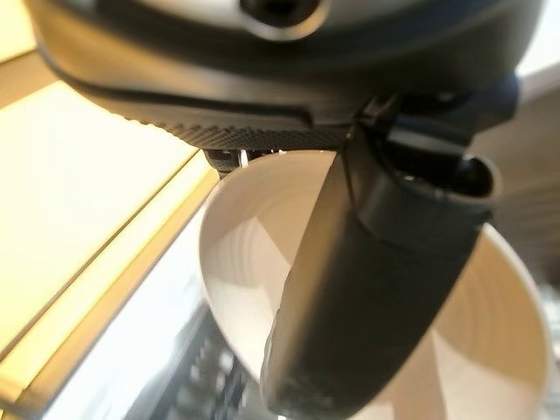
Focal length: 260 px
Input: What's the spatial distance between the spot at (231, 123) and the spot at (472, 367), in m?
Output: They're about 0.149 metres apart.
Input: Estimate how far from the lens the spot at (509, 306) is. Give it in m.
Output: It's roughly 0.110 metres from the lens.
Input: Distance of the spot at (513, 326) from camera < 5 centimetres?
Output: Nope
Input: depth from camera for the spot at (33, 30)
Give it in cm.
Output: I'd estimate 4.7 centimetres.
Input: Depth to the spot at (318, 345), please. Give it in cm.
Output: I'd estimate 6.7 centimetres.
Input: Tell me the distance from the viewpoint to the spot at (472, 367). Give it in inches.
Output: Approximately 5.0 inches.
